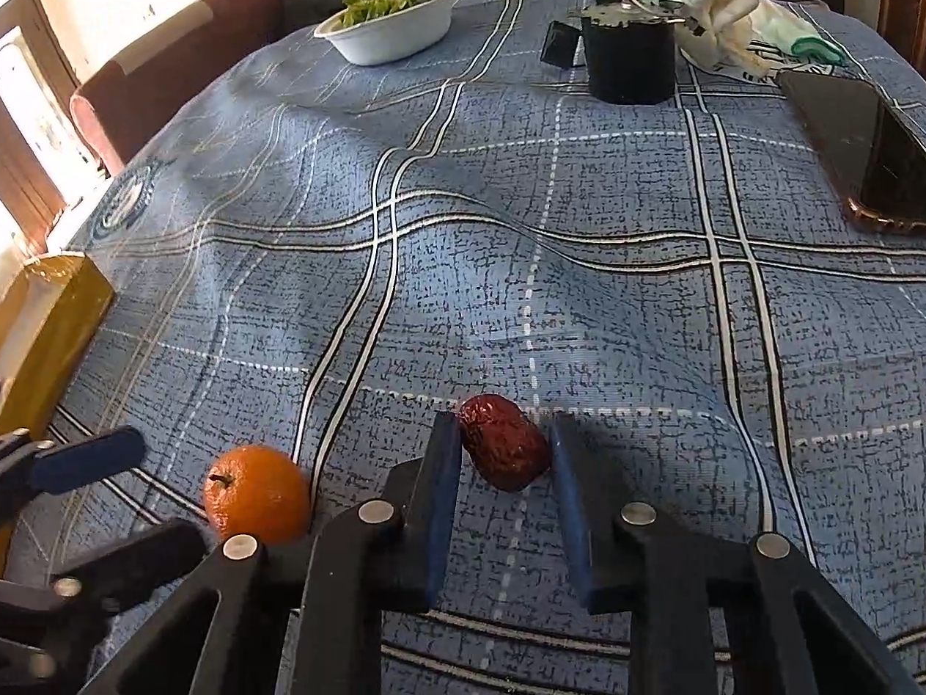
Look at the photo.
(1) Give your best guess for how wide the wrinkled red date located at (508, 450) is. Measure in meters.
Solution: My estimate is 0.019 m.
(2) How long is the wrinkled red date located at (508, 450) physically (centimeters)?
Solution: 3.0 cm.
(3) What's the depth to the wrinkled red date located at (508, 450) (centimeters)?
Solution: It's roughly 11.7 cm from the lens.
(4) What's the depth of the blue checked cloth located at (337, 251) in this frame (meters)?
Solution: Maybe 0.211 m.
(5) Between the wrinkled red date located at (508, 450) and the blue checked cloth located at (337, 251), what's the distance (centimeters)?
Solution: That's roughly 14.1 cm.
